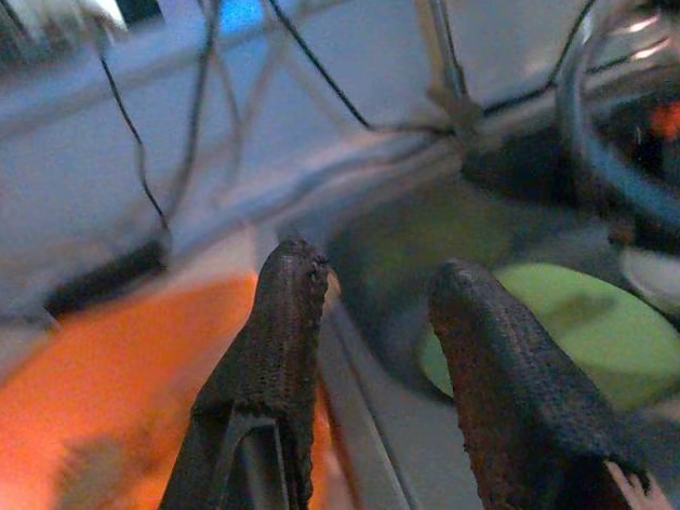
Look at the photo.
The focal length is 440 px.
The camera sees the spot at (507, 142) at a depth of 20 in.
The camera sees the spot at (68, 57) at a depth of 17 in.
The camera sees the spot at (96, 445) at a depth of 11 in.
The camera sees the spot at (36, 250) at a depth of 20 in.
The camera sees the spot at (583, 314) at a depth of 17 in.
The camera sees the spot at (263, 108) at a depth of 20 in.
